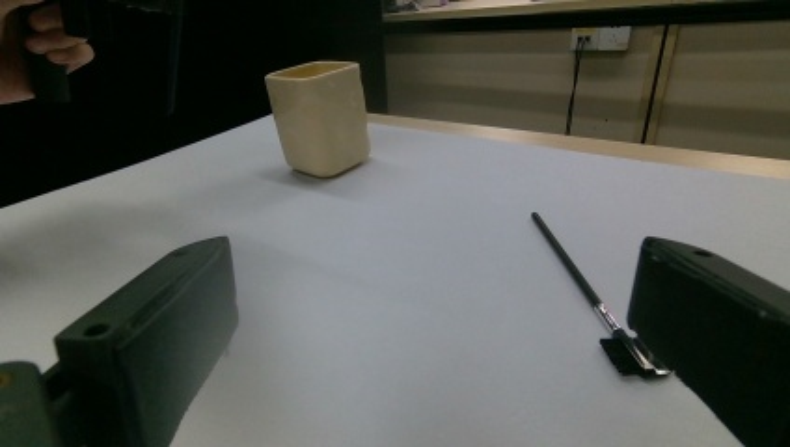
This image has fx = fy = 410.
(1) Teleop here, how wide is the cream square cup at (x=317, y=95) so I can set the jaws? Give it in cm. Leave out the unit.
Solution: 9.5
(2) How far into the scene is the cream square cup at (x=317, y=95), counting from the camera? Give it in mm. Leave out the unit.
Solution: 400
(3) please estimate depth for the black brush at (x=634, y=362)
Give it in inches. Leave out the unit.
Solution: 7.9
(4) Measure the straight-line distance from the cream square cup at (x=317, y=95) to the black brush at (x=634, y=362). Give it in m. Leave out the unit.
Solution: 0.341
